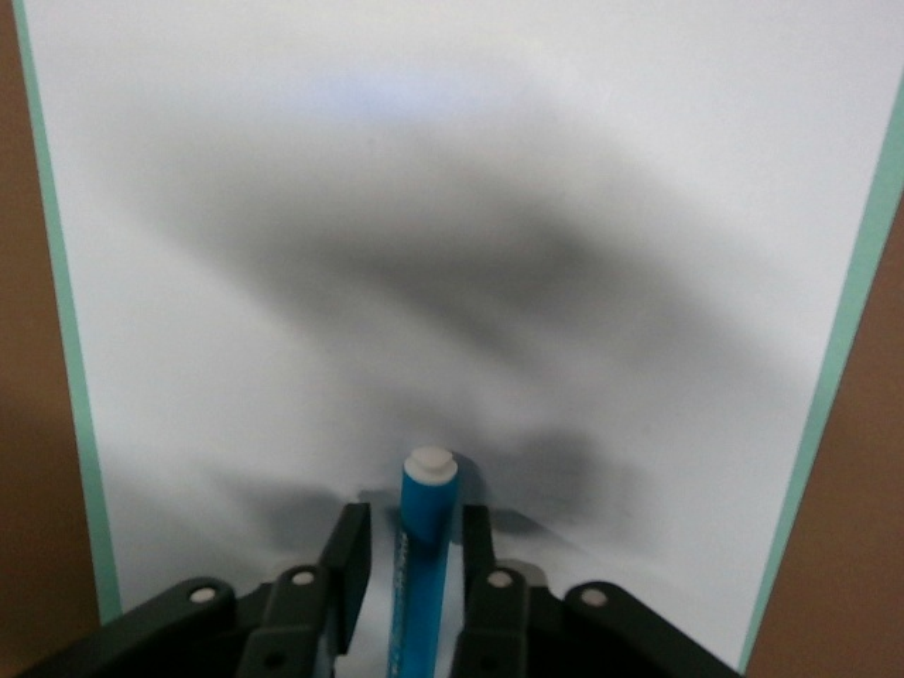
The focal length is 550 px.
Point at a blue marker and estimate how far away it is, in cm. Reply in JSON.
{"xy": [421, 558], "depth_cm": 15.9}
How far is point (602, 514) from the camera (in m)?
0.165
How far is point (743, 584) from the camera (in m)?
0.169
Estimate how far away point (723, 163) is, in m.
0.134
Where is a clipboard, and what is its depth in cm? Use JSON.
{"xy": [466, 212], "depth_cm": 14.2}
